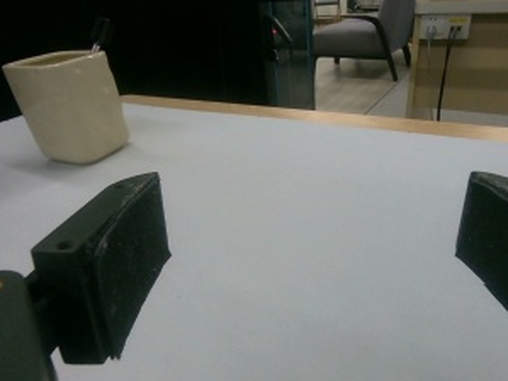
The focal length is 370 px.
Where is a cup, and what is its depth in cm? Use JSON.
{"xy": [67, 104], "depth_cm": 37.5}
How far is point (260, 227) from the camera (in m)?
0.288
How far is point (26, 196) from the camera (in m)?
0.362
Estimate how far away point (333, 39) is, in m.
3.133
